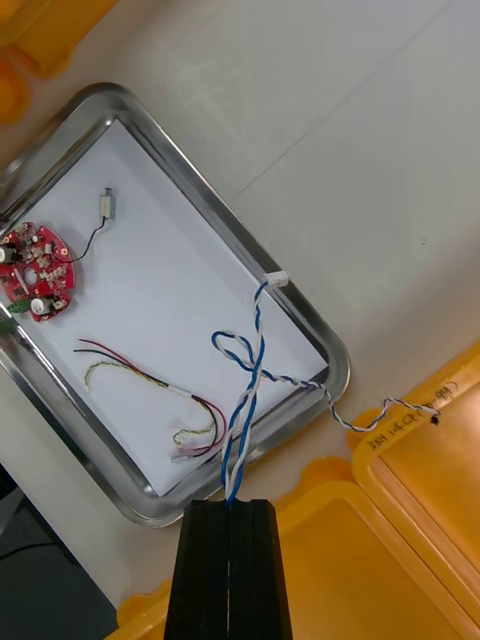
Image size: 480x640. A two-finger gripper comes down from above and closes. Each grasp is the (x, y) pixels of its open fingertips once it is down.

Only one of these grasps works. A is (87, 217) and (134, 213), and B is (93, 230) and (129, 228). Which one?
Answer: A

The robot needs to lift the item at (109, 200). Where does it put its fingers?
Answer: [[93, 205], [126, 203]]

